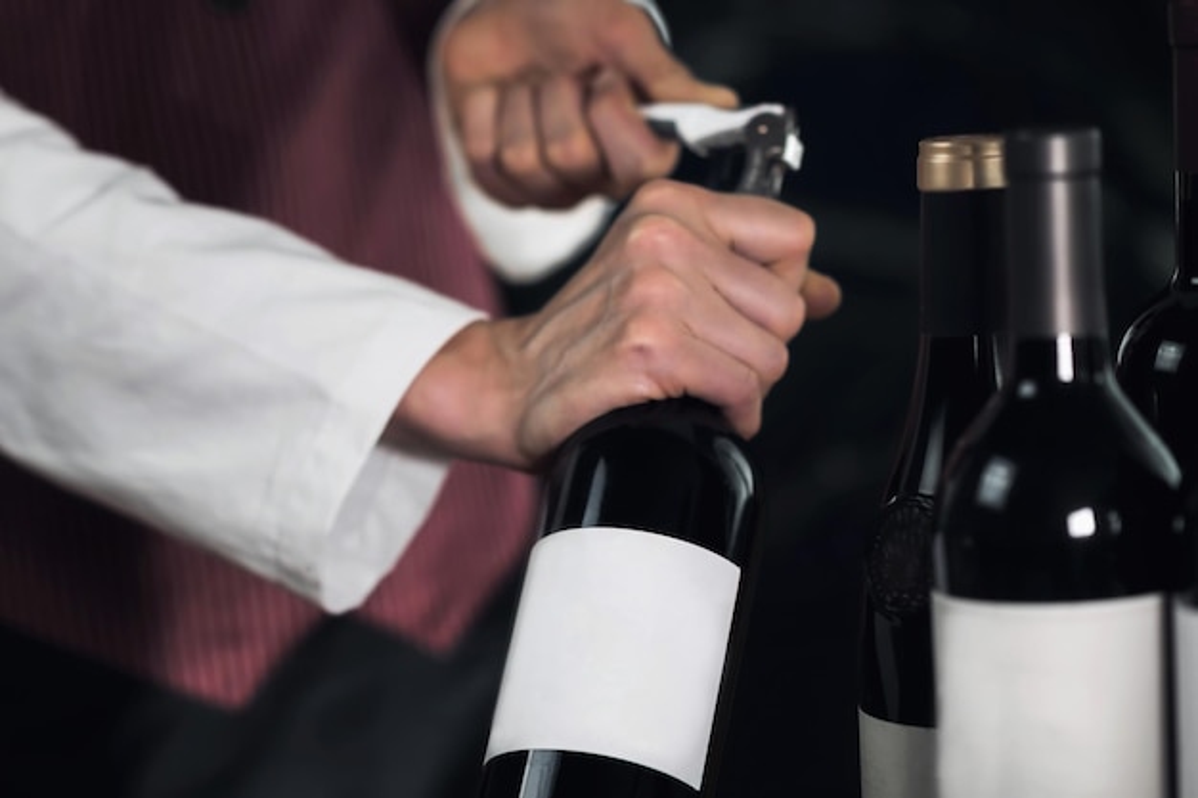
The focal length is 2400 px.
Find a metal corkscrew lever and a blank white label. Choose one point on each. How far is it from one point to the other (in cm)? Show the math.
Metal corkscrew lever: at (735, 133), depth ≈ 100.3 cm
Blank white label: at (619, 649), depth ≈ 73.9 cm
Difference across the image ≈ 19.5 cm
Depth difference = 100.3 - 73.9 = 26.4 cm
Distance = √(difference across the image² + depth difference²) = √(19.5² + 26.4²) = 32.8 cm
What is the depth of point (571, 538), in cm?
77.1
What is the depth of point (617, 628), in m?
0.741
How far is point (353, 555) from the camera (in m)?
1.079
